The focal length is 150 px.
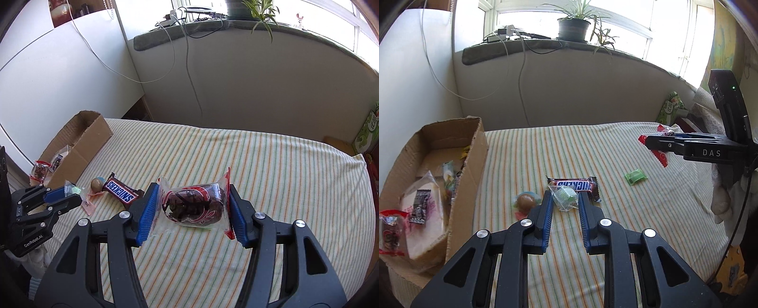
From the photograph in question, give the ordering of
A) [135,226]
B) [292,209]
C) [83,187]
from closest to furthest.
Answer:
[135,226] < [292,209] < [83,187]

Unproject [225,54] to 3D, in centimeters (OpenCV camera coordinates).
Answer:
(12.1, -33.1, 42.1)

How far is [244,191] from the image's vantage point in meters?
0.182

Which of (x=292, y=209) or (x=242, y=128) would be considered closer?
(x=292, y=209)

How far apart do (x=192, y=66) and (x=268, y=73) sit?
0.287 m

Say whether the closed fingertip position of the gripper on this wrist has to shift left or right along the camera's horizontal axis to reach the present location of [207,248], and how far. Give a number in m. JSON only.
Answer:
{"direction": "right", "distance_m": 0.019}

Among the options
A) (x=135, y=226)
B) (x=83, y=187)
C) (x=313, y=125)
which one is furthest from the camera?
(x=313, y=125)

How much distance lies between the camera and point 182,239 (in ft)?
0.518

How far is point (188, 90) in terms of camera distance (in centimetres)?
59.6

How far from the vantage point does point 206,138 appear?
25.6 centimetres

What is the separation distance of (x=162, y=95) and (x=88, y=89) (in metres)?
0.359

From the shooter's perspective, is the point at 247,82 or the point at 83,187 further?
the point at 247,82

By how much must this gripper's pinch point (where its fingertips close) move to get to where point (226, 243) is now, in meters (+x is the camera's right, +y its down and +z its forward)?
(0.042, 0.075, 0.015)

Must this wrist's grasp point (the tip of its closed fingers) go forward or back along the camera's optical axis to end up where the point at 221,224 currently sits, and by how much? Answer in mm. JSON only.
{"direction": "back", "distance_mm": 35}

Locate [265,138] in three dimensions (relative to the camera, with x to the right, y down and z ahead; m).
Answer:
(0.131, -0.020, 0.229)

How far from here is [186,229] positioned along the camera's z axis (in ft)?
0.545

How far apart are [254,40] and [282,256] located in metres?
0.544

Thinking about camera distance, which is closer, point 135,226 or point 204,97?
point 135,226

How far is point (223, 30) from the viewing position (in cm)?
35.5

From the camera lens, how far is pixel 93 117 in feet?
1.065

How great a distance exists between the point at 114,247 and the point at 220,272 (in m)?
0.139

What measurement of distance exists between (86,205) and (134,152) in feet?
0.467

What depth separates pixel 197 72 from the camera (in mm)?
513

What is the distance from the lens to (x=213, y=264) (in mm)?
129

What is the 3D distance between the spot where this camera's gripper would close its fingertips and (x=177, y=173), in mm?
95

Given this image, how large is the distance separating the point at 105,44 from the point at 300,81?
765 millimetres

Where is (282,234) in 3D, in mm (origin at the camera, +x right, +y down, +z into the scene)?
(52, 48, 59)
